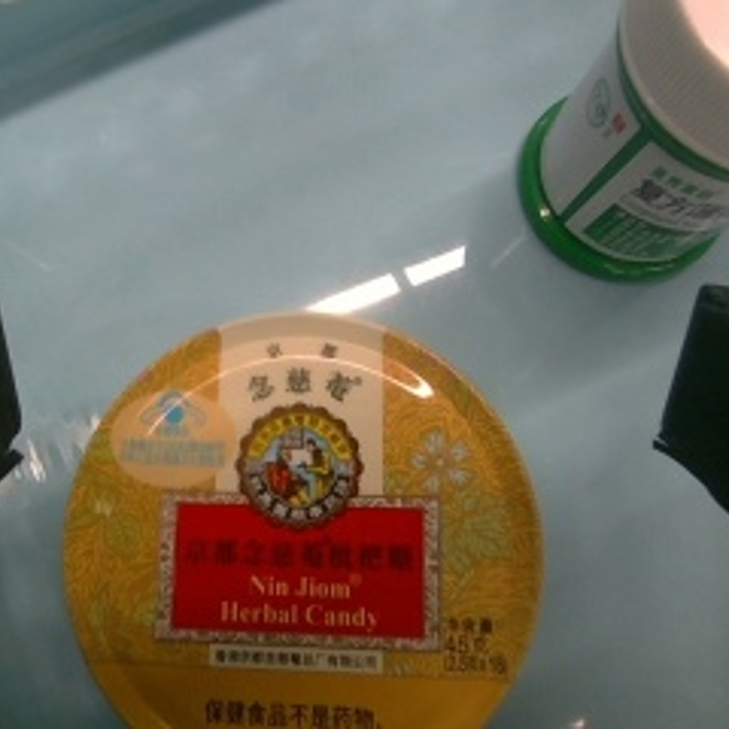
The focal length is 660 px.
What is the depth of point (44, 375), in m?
0.127
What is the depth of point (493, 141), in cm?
13.0
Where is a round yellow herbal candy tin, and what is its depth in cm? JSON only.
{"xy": [302, 542], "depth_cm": 9.5}
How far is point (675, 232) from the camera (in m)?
0.104
